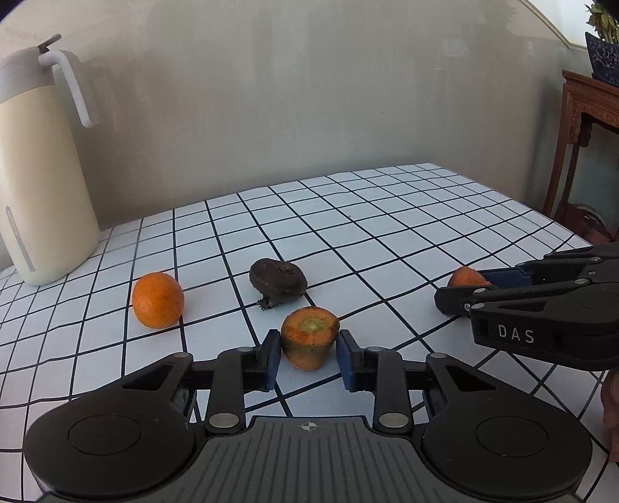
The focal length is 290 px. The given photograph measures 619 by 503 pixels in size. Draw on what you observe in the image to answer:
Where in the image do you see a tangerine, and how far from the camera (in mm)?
(158,295), 171 mm

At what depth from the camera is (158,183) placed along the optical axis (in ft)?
1.21

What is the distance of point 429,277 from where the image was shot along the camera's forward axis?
0.23 metres

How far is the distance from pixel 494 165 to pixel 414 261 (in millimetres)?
640

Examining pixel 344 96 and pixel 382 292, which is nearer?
pixel 382 292

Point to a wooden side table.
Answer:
(588,112)

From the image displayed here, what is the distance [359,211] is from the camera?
332 millimetres

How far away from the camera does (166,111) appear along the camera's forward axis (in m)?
0.32

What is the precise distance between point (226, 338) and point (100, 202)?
12.95 inches

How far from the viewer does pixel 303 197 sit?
0.37 m

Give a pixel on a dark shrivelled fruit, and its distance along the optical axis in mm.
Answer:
(277, 279), 196 mm

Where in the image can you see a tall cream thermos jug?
(41,186)

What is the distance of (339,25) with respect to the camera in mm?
339

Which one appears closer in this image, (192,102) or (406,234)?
(406,234)

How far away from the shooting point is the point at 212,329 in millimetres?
189

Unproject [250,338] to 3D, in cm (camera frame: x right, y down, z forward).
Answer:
(-3.8, 4.7, 18.3)

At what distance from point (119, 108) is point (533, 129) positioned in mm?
1081

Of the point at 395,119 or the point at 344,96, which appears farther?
the point at 395,119

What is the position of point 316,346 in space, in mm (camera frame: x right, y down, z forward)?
(3, 39, 142)

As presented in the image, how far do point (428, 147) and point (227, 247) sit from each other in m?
0.47

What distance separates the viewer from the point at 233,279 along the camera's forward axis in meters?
0.23
